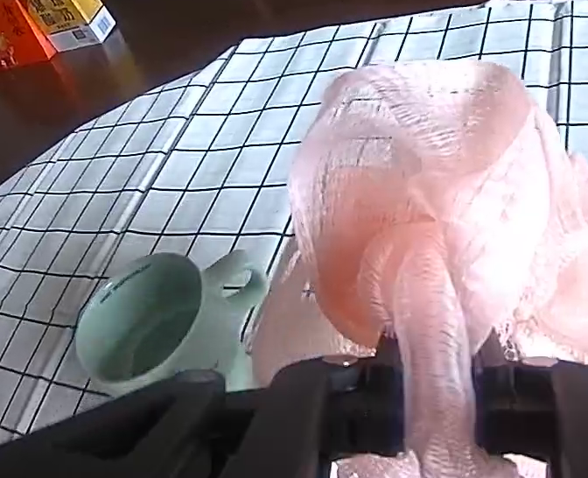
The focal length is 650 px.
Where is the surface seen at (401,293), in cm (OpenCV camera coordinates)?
(1.8, 0.9, 11.2)

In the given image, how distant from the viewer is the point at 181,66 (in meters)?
1.77

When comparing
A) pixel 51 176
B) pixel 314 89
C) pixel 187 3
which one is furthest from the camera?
pixel 187 3

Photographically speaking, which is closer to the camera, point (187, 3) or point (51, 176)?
point (51, 176)

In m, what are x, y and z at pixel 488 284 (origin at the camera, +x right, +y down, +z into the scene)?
(0.033, 0.008, 0.110)

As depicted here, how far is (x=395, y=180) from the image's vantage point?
12.2 centimetres

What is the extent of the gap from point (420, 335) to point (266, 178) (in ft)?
1.29

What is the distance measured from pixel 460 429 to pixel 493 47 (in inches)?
17.79

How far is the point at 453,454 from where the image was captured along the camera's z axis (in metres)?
0.10

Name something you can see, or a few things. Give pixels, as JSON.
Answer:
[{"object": "pink mesh bath pouf", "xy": [447, 214]}]

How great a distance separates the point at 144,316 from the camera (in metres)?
0.39

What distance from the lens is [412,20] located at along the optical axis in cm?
56.4

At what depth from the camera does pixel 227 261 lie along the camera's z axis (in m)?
0.35

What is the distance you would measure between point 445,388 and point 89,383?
1.238 feet

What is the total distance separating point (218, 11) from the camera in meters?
1.90

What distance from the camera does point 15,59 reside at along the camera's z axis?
2.33 m

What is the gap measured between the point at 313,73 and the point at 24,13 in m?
1.96

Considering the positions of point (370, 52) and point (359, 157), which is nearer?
point (359, 157)
